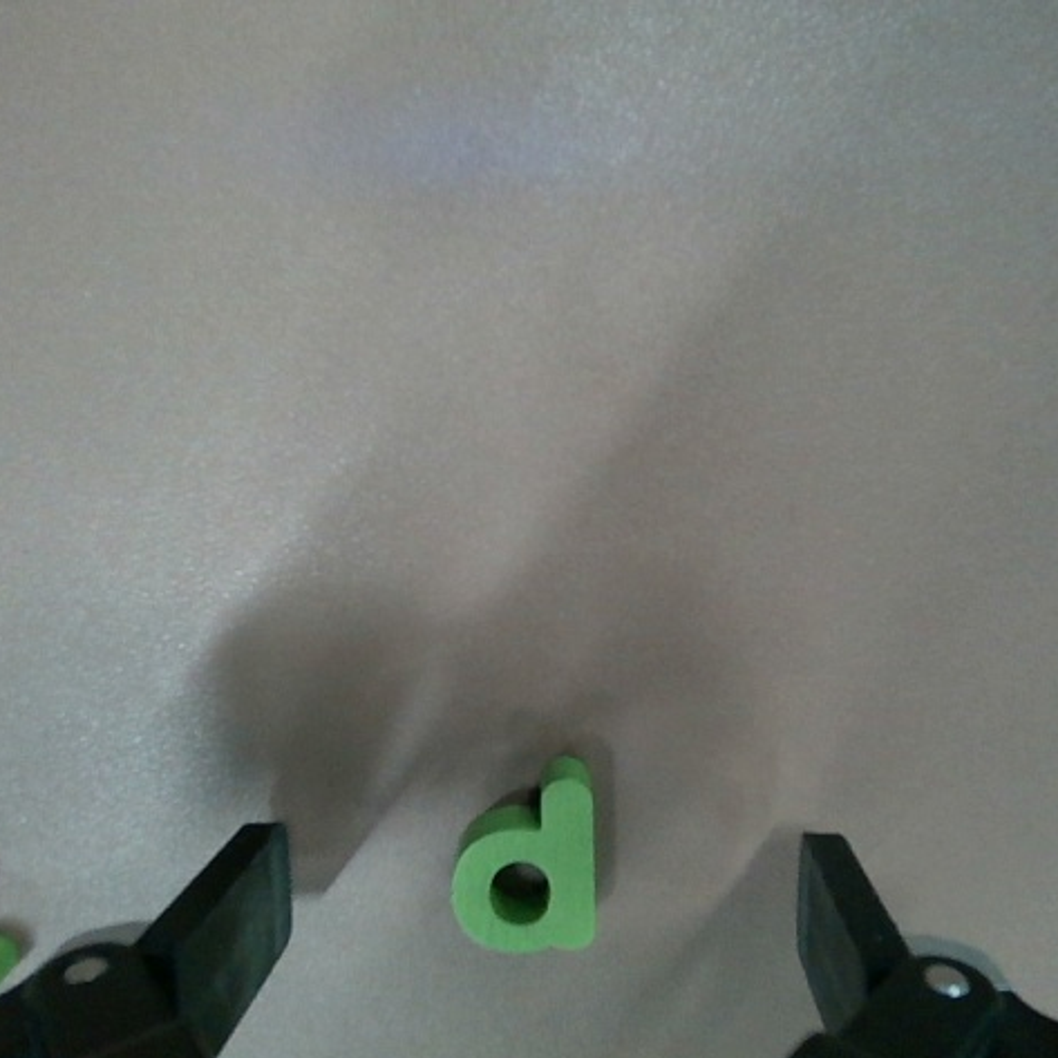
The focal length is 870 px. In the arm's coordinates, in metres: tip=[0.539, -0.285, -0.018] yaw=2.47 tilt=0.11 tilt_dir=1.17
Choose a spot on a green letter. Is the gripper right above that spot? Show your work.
Green letter: at (515, 848)
Where the gripper would land: (545, 874)
Offset right in the picture: about -0.004 m
Offset up in the picture: about 0.016 m
Picture right, in the arm's axes = (cos(yaw), sin(yaw)) = (cos(2.47), sin(2.47)) = (-0.783, 0.622)
Picture up, in the arm's axes = (-sin(yaw), cos(yaw)) = (-0.622, -0.783)
Move = offset right * picture right + offset up * picture up = -0.004 * (-0.783, 0.622) + 0.016 * (-0.622, -0.783) = (-0.007, -0.015) m
Goal = tip + move = (0.539, -0.285) + (-0.007, -0.015) = (0.532, -0.300) m
Length of the move = sqrt((-0.007)^2 + (-0.015)^2) = 0.017 m
Lined up (within 0.02 m)? 0.017 < 0.02, so yes
